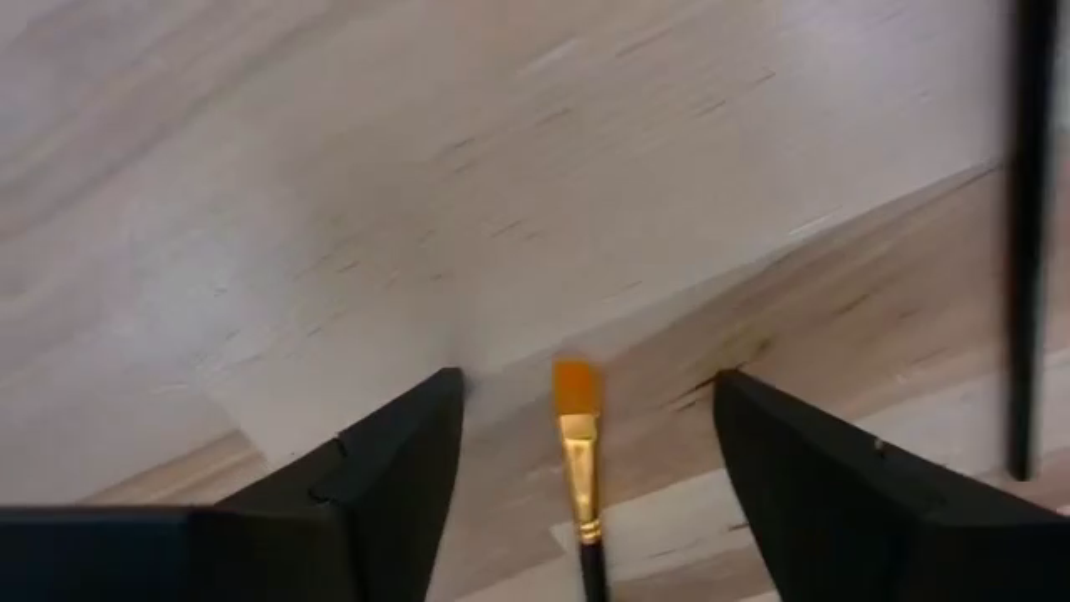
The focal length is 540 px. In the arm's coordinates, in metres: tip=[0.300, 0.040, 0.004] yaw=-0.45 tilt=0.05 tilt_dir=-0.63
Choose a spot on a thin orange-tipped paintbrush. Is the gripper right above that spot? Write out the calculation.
Thin orange-tipped paintbrush: pixel (577, 383)
Going straight down, the gripper lands at: (588, 400)
Error right in the picture ≈ -0.002 m
Error up in the picture ≈ 0.005 m
Picture right, in the arm's axes = (cos(yaw), sin(yaw)) = (cos(-0.45), sin(-0.45)) = (0.900, -0.435)
Picture up, in the arm's axes = (-sin(yaw), cos(yaw)) = (0.435, 0.900)
Move = error right * picture right + error up * picture up = -0.002 * (0.900, -0.435) + 0.005 * (0.435, 0.900) = (0.000, 0.005) m
New position = tip + move = (0.300, 0.040) + (0.000, 0.005) = (0.300, 0.045) m
Distance to move = sqrt(0.000^2 + 0.005^2) = 0.005 m
Lined up (within 0.02 m)? 0.005 < 0.02, so yes
